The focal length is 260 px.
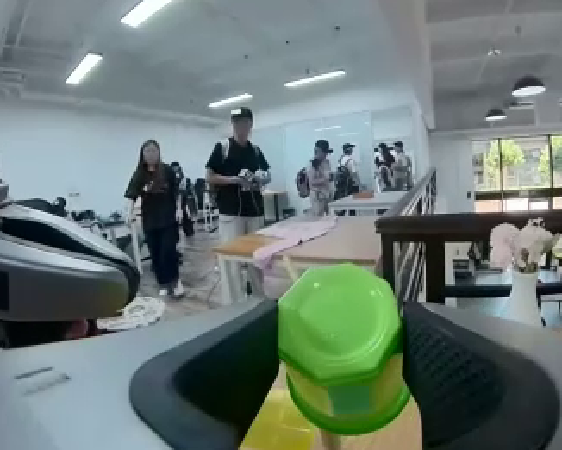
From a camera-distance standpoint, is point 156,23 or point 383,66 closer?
point 156,23

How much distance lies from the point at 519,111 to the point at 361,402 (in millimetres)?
7537

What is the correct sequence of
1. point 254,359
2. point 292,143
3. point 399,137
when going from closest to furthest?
point 254,359 → point 399,137 → point 292,143

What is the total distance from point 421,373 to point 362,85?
5.701m

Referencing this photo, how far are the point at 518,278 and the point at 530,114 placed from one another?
23.477 ft

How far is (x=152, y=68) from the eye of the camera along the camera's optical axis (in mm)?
4878

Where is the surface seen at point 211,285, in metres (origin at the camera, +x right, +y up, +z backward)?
(-0.861, -0.747, -3.298)

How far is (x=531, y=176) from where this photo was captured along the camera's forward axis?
4481mm

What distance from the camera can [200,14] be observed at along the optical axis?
3.184m

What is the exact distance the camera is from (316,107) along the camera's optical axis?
5.302 metres

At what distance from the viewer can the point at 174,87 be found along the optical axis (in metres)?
5.603

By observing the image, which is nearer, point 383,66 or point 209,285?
point 209,285

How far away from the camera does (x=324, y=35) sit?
381.4cm

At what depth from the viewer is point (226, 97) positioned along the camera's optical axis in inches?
224.66

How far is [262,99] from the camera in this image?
5.781 meters

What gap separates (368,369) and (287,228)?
1.909 metres

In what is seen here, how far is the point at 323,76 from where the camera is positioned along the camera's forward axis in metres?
4.085

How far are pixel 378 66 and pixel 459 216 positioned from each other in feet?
16.921

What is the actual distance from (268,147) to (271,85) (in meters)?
1.483

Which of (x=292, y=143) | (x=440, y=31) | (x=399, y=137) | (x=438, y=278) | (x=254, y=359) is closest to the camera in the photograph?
(x=254, y=359)

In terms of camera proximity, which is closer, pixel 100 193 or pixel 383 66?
pixel 383 66

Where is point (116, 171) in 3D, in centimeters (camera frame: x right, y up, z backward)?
(-347.4, 97.4, -514.5)

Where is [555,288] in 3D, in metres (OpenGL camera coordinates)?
(0.796, -0.244, -0.523)
